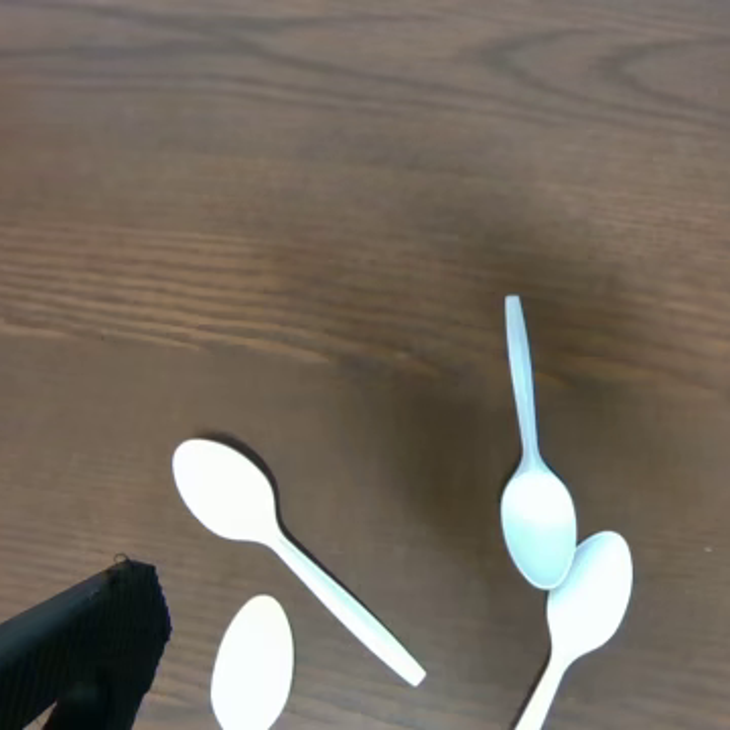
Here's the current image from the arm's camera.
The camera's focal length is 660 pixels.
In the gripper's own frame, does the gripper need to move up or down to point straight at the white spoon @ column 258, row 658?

Down.

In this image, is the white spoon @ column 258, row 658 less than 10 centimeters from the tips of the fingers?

No.

